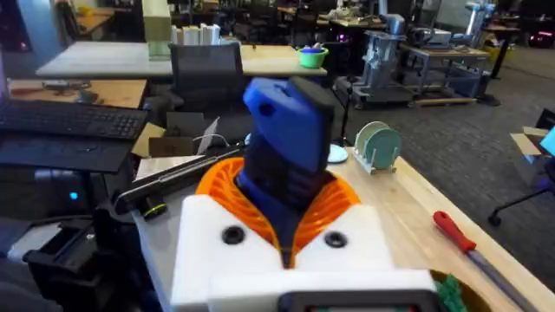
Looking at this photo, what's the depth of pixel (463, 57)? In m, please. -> That's 4.02 m.
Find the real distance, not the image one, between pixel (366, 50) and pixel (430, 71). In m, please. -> I get 1.01 m.
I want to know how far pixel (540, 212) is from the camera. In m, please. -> Depth: 2.33 m.
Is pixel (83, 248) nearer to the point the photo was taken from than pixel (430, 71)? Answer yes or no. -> yes
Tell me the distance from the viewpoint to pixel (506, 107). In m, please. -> Roughly 4.46 m from the viewpoint.
